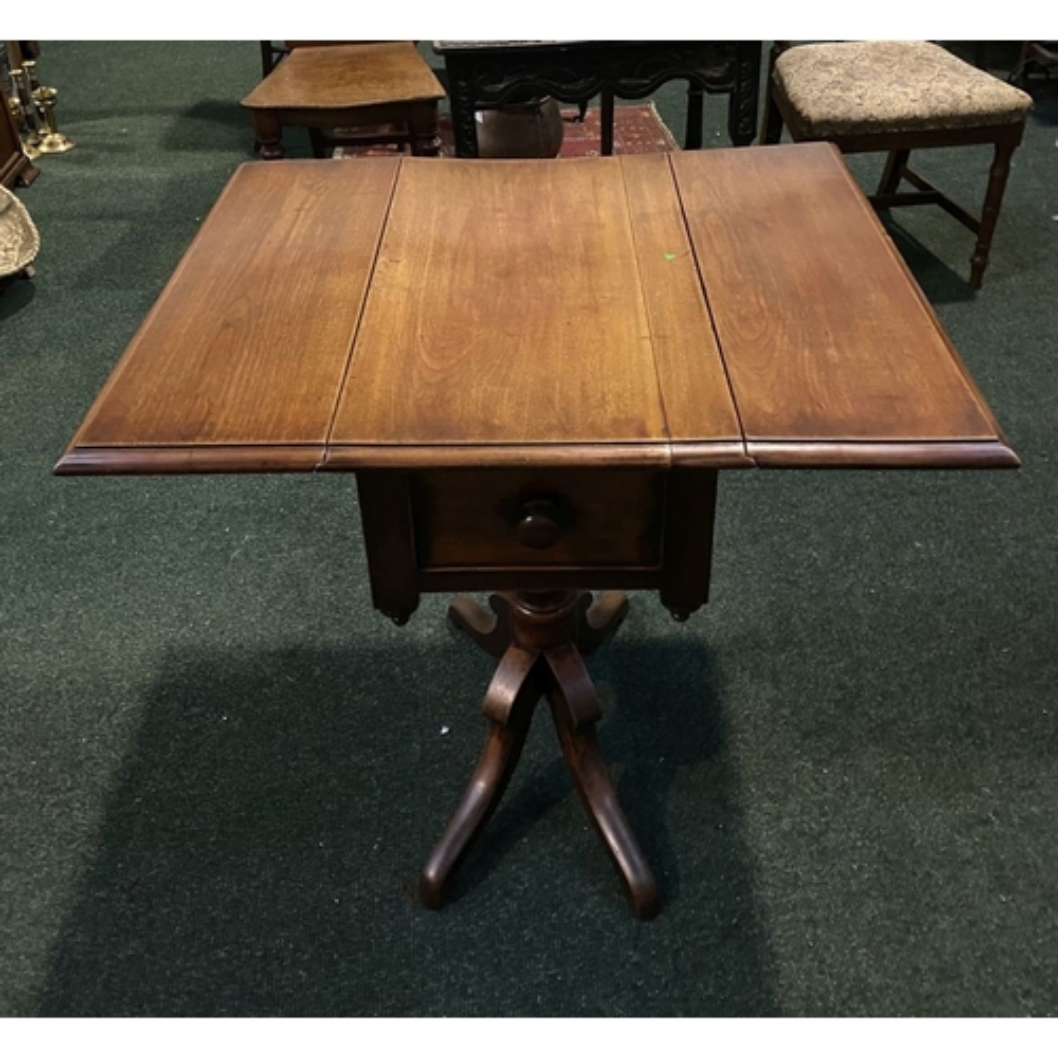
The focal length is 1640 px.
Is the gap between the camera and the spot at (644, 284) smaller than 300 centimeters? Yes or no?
yes

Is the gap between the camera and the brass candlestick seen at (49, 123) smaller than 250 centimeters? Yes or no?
no

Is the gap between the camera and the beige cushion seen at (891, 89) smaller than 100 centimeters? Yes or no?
no

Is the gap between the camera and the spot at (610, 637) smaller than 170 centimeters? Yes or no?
no

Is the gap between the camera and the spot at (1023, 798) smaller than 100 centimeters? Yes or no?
no

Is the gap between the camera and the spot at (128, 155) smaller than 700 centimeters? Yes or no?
yes

